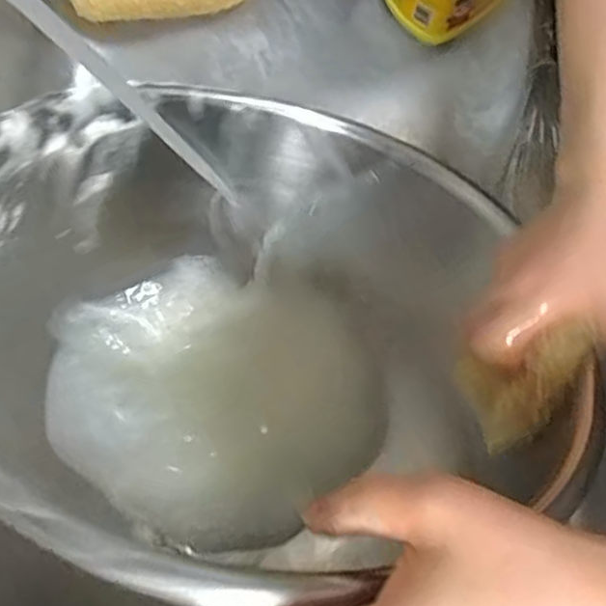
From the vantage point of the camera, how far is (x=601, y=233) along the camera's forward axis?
359 mm

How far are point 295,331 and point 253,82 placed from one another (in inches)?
10.26

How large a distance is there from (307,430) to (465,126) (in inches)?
13.31

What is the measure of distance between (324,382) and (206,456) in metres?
0.117

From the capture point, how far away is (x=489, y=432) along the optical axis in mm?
399

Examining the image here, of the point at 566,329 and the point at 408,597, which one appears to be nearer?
the point at 408,597

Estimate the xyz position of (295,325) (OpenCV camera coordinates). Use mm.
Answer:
(-5, 20, 597)

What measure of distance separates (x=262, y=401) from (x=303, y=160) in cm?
21.3

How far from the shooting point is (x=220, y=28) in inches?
27.66

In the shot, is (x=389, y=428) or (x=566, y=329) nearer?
(x=566, y=329)

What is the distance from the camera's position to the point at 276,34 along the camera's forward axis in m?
0.691

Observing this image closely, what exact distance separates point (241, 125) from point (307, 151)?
0.052 m

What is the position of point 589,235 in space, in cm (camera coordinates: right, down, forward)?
(16.0, -3.7, 35.9)

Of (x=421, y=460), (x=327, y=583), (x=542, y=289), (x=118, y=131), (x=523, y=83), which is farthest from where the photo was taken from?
(x=523, y=83)

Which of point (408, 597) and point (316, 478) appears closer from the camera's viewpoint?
point (408, 597)

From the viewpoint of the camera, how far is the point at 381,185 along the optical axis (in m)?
0.524

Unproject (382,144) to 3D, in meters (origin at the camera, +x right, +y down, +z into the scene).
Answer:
(0.061, -0.121, 0.505)

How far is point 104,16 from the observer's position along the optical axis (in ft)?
2.239

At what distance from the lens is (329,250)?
0.565 meters

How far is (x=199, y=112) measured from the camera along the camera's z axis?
47.7 centimetres

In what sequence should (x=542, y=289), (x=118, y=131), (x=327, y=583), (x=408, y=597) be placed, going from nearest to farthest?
(x=408, y=597) < (x=327, y=583) < (x=542, y=289) < (x=118, y=131)

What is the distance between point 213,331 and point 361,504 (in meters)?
0.359

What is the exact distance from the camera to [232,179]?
20.73 inches
